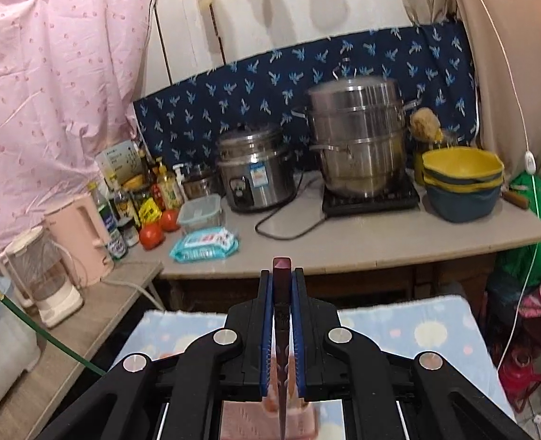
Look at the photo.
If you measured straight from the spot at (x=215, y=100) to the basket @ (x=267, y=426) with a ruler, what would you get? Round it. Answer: 1.12 m
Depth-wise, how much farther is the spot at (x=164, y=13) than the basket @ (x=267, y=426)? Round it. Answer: 0.76 m
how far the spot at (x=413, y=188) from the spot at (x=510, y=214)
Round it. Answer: 0.31 m
